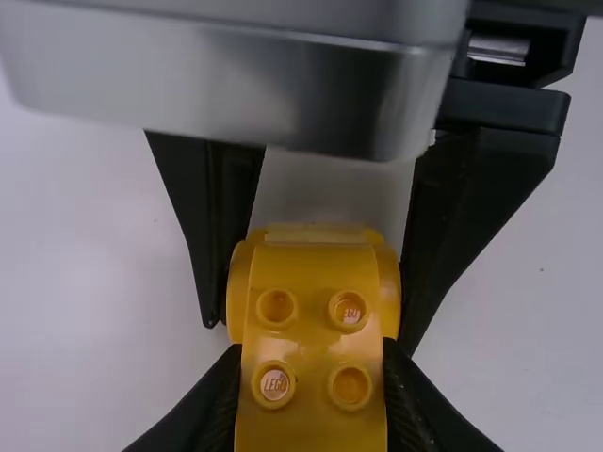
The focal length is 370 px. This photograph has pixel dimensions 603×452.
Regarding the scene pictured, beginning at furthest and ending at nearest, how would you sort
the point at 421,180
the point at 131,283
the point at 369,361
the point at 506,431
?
the point at 131,283 → the point at 506,431 → the point at 421,180 → the point at 369,361

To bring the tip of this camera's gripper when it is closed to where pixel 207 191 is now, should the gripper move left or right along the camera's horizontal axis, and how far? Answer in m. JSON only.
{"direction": "left", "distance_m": 0.028}

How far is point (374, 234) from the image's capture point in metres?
0.112

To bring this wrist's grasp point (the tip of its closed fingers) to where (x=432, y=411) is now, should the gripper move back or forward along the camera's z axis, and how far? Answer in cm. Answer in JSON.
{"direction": "back", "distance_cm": 3.5}

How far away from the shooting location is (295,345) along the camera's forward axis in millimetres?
84

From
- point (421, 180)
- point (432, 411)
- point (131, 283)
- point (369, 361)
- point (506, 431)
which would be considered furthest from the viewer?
point (131, 283)

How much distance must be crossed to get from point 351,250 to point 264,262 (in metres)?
0.023

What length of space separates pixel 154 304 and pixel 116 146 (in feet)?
0.267

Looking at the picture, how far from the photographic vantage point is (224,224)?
0.355 feet

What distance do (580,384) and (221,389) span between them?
0.434ft

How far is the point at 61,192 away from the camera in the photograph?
0.162m

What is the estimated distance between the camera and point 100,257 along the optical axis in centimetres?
14.9

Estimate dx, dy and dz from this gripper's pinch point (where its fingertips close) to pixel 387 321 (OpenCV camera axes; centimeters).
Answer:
(2.1, -0.9, 0.6)

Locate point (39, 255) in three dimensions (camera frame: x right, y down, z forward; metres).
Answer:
(-0.111, 0.011, 0.150)

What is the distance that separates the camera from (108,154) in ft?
0.560

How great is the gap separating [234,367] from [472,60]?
0.279 feet

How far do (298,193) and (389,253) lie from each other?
6.7 centimetres

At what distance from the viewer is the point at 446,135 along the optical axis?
0.092 metres

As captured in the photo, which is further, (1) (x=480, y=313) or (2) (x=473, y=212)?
(1) (x=480, y=313)

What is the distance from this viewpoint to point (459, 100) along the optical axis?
0.259ft

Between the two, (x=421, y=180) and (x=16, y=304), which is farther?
(x=16, y=304)

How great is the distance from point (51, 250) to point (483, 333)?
0.176 metres

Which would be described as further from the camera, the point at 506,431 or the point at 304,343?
the point at 506,431

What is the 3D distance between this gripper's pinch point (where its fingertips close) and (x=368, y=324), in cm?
2.0

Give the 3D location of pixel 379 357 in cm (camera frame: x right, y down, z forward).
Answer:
(1.6, 2.9, 8.3)

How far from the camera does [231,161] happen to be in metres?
0.104

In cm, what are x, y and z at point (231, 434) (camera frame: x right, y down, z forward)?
(-1.6, 4.3, 7.6)
